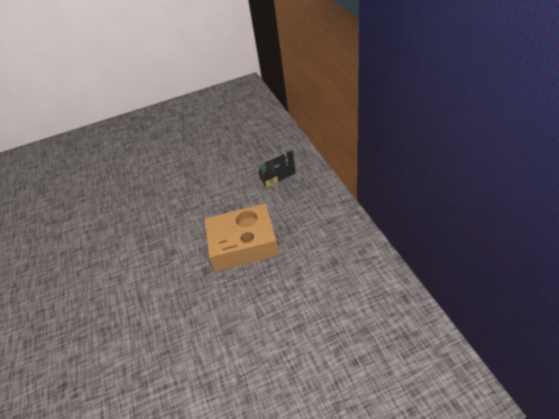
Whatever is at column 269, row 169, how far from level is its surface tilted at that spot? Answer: 90°
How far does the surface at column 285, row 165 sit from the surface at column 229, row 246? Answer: 0.203 meters
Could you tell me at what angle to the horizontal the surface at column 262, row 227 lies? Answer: 0°
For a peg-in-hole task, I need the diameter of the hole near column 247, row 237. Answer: 0.021 meters
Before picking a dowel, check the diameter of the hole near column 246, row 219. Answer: 0.035 meters
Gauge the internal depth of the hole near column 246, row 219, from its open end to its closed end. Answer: 0.016 meters
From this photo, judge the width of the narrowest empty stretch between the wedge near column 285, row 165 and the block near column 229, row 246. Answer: 0.078 meters
